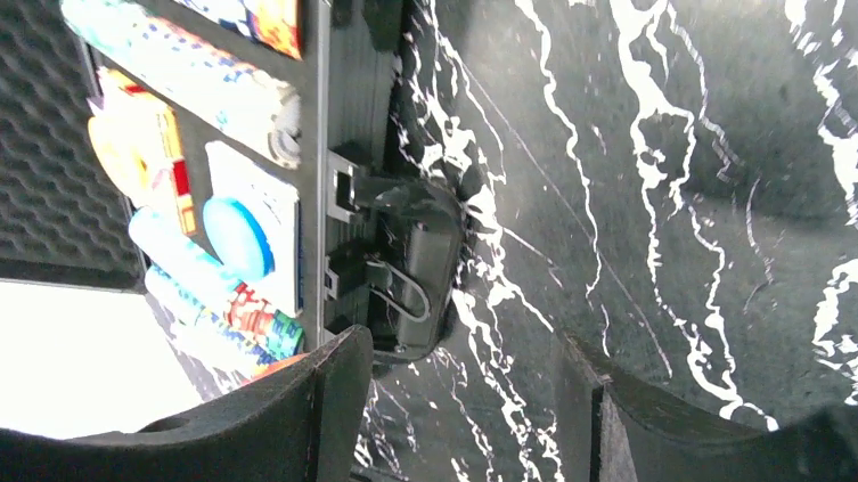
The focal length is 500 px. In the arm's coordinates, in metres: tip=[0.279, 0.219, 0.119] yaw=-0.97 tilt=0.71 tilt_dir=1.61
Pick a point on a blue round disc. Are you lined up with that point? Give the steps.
Blue round disc: at (236, 234)
Going straight down, the gripper lands at: (598, 223)
Offset right in the image ≈ -0.168 m
Offset up in the image ≈ -0.019 m
Image right, in the arm's axes = (cos(yaw), sin(yaw)) = (cos(-0.97), sin(-0.97)) = (0.565, -0.825)
Image up, in the arm's axes = (-sin(yaw), cos(yaw)) = (0.825, 0.565)
Move = offset right · image right + offset up · image up = -0.168 · (0.565, -0.825) + (-0.019) · (0.825, 0.565) = (-0.111, 0.128) m
Goal = tip + move = (0.279, 0.219) + (-0.111, 0.128) = (0.168, 0.347) m
Distance to move = √((-0.111)² + 0.128²) = 0.169 m
Lined up (within 0.02 m)? 0.169 ≥ 0.02, so no
